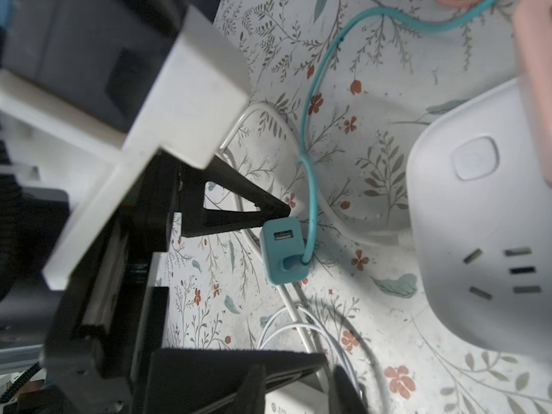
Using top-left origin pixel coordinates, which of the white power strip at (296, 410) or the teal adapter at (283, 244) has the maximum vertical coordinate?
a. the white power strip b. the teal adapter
a
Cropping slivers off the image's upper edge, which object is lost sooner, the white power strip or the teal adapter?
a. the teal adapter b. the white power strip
a
